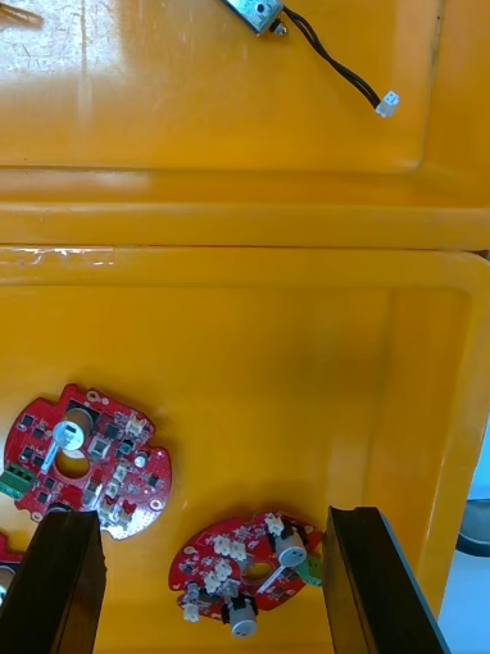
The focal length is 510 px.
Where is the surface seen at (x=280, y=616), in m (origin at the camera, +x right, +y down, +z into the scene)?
(0.022, 0.187, 0.341)

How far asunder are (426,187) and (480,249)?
0.039m

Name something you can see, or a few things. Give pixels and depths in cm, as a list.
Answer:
- board (244, 568): 30.8 cm

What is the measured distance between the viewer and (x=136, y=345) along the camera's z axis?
10.04 inches

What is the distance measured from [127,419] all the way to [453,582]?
24.7 cm

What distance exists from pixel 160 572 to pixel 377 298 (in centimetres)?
21.0

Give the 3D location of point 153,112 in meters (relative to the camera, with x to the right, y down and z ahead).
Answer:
(-0.040, -0.094, 0.213)

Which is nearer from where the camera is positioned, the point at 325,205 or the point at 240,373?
the point at 325,205

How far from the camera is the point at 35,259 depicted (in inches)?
6.67

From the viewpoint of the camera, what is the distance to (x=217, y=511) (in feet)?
0.986

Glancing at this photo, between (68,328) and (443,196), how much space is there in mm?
180

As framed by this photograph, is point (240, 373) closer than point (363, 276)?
No

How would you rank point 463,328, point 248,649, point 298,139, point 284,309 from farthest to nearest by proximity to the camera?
1. point 248,649
2. point 284,309
3. point 298,139
4. point 463,328

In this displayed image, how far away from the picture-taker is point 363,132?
22.6 cm

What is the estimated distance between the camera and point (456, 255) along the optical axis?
184mm

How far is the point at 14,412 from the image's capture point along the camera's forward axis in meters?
0.263

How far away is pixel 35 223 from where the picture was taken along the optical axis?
6.50 inches

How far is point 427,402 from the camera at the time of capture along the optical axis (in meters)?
0.229
